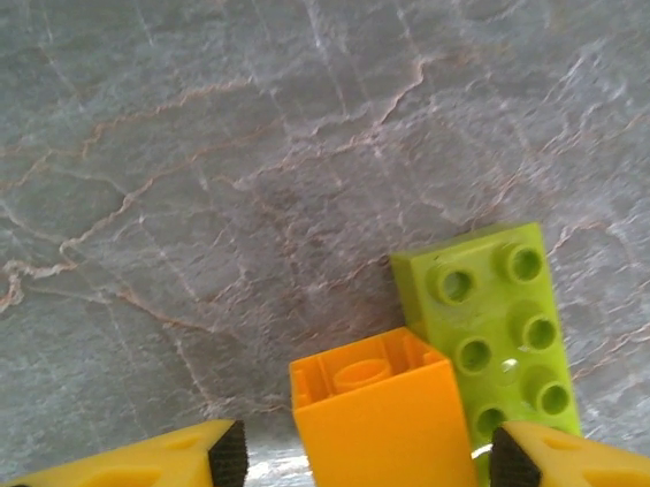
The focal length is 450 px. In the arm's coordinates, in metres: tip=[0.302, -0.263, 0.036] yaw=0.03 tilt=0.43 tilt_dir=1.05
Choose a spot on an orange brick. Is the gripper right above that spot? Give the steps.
Orange brick: at (385, 447)
Spot straight below the gripper: (368, 442)
Gap right in the picture ≈ 0.002 m
Gap up in the picture ≈ 0.002 m
Picture right, in the arm's axes = (cos(yaw), sin(yaw)) = (cos(0.03), sin(0.03)) = (1.000, 0.030)
Picture up, in the arm's axes = (-sin(yaw), cos(yaw)) = (-0.030, 1.000)
Move = gap right * picture right + gap up * picture up = 0.002 * (1.000, 0.030) + 0.002 * (-0.030, 1.000) = (0.002, 0.002) m
New position = tip + move = (0.302, -0.263) + (0.002, 0.002) = (0.304, -0.261) m
Length of the move = sqrt(0.002^2 + 0.002^2) = 0.003 m
Lined up (within 0.02 m)? 0.003 < 0.02, so yes
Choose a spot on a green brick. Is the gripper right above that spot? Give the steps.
Green brick: at (502, 344)
Spot straight below the gripper: (368, 442)
Gap right in the picture ≈ 0.033 m
Gap up in the picture ≈ 0.017 m
Picture right, in the arm's axes = (cos(yaw), sin(yaw)) = (cos(0.03), sin(0.03)) = (1.000, 0.030)
Picture up, in the arm's axes = (-sin(yaw), cos(yaw)) = (-0.030, 1.000)
Move = gap right * picture right + gap up * picture up = 0.033 * (1.000, 0.030) + 0.017 * (-0.030, 1.000) = (0.032, 0.018) m
New position = tip + move = (0.302, -0.263) + (0.032, 0.018) = (0.334, -0.245) m
Length of the move = sqrt(0.032^2 + 0.018^2) = 0.037 m
Lined up (within 0.02 m)? 0.037 >= 0.02, so no
